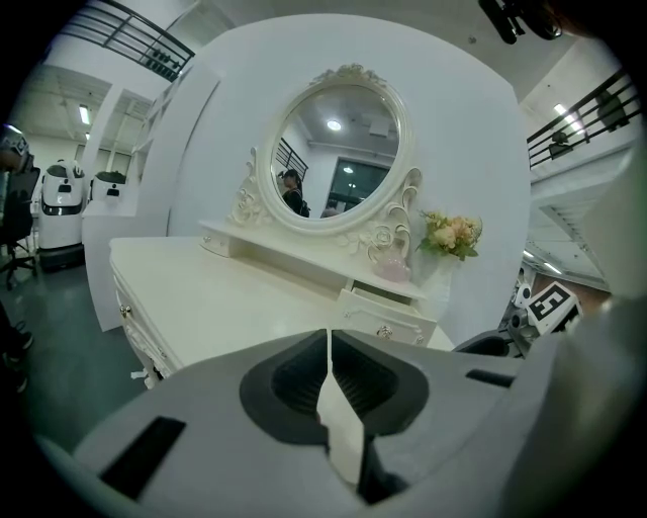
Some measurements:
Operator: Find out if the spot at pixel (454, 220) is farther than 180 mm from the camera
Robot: yes
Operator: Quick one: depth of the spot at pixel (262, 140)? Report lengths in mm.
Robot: It's roughly 489 mm from the lens.
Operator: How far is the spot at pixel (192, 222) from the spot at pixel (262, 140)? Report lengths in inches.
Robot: Somewhere around 24.3 in.
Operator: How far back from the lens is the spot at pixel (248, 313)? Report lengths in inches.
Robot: Looks like 9.2 in.
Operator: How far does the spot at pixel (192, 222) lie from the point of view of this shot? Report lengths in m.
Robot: The depth is 0.707 m.
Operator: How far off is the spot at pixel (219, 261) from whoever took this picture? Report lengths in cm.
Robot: I'd say 40.4 cm.
